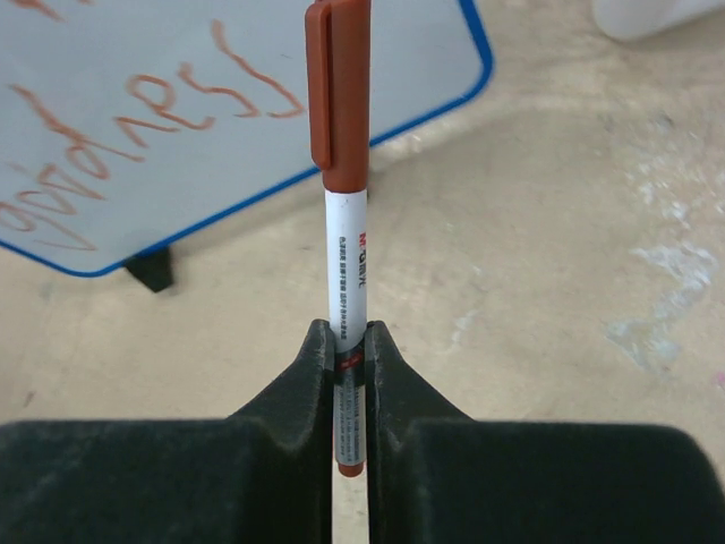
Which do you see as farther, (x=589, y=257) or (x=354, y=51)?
(x=589, y=257)

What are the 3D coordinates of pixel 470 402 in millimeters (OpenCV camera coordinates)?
(54, 66, 247)

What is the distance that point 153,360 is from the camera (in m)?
0.336

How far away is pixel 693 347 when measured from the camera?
0.692 ft

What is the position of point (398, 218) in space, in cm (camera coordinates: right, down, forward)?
(1.9, -3.0, 27.2)

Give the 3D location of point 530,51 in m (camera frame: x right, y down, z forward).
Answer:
(0.085, -0.112, 0.251)

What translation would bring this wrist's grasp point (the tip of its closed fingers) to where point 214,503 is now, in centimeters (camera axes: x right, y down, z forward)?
(-0.7, -1.2, -11.3)

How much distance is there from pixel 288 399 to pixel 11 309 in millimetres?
417

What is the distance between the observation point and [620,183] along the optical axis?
22.9 centimetres

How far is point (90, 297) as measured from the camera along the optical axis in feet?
1.207

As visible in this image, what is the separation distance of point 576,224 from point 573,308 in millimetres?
40

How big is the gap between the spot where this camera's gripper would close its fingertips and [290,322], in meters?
0.151

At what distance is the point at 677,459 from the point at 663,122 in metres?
0.237

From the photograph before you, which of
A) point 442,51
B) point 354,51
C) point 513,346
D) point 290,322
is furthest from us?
point 290,322

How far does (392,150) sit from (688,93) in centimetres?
14.2

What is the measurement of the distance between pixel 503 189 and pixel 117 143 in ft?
0.633

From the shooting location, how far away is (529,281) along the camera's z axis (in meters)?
0.241

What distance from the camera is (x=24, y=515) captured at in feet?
0.099

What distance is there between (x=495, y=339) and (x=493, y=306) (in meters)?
0.016

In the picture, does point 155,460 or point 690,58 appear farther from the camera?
point 690,58

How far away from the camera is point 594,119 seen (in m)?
0.236

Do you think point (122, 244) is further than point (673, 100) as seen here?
Yes

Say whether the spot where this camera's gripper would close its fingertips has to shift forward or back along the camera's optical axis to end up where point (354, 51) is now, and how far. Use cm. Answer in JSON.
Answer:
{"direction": "back", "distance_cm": 6.1}

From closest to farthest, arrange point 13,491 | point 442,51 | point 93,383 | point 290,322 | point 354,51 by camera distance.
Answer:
point 13,491 → point 354,51 → point 442,51 → point 290,322 → point 93,383

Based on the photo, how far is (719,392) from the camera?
0.205m

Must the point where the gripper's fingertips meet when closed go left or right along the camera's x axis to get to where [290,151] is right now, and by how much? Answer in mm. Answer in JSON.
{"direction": "left", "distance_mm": 34}

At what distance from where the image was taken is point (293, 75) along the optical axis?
0.712 ft
